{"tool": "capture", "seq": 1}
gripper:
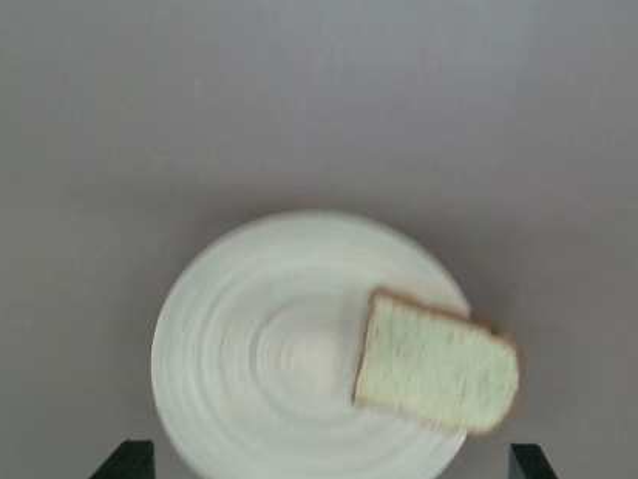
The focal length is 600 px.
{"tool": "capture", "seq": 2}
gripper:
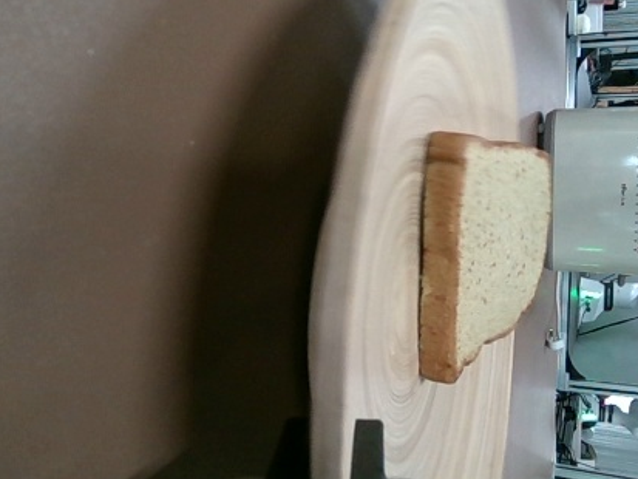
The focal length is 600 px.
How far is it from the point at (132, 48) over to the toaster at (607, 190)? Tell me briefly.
They're about 84.8 cm apart.
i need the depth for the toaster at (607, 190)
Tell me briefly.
About 84.0 cm from the camera.
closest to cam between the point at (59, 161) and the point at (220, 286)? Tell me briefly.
The closer one is the point at (59, 161).
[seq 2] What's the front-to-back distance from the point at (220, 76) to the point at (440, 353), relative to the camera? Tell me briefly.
The point at (440, 353) sits 8.7 cm further back.
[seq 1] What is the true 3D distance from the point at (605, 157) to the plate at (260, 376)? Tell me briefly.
Looks like 37.7 cm.
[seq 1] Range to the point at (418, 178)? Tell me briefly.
53.2 cm or so.
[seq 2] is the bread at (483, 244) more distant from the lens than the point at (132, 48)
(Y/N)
Y
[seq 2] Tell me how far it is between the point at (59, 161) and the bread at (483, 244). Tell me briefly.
I get 18.8 cm.
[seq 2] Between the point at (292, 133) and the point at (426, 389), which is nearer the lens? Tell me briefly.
It looks like the point at (292, 133) is nearer.
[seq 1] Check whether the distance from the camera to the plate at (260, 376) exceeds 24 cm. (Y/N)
Y
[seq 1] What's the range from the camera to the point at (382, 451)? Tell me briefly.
That's 58.1 cm.
